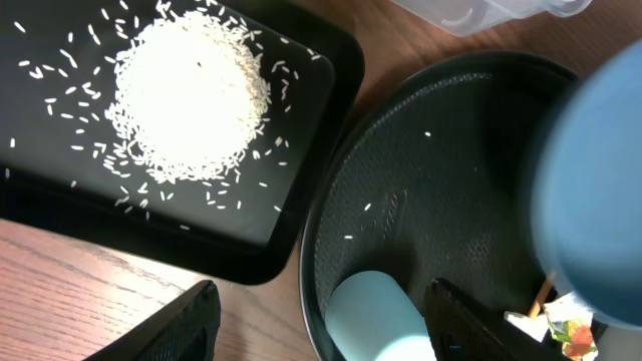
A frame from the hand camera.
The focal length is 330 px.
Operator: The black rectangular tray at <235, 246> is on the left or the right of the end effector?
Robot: Left.
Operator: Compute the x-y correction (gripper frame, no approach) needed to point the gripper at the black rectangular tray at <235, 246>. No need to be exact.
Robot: Left: 3in, down: 3in.
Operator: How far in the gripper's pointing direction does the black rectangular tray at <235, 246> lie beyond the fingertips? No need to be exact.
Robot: 5in.
